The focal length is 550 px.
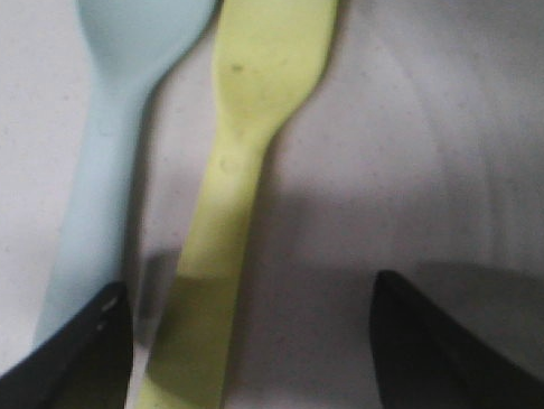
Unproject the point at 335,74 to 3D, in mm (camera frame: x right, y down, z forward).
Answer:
(14, -28, 117)

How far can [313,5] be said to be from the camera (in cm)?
10.7

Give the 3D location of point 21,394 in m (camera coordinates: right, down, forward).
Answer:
(-0.033, 0.025, 0.074)

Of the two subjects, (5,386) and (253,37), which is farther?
(253,37)

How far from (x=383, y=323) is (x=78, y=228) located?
0.220ft

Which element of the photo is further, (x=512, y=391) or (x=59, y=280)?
(x=59, y=280)

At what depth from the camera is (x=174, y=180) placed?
0.394 feet

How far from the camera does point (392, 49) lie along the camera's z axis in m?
0.12

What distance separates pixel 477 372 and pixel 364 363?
0.05m

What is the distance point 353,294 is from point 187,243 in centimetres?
3.8

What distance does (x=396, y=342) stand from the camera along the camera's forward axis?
0.325 feet

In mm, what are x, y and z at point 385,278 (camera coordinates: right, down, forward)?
(23, 15, 113)

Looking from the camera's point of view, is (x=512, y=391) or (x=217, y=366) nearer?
(x=512, y=391)

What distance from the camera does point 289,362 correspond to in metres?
0.13

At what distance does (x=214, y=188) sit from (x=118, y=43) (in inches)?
1.49

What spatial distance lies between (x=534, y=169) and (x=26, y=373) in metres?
0.10

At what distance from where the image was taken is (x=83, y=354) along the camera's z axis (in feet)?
0.28

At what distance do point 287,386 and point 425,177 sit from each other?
55mm

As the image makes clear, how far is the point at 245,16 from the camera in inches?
4.30

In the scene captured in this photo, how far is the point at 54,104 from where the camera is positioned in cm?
12.4

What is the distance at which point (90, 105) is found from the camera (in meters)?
0.12
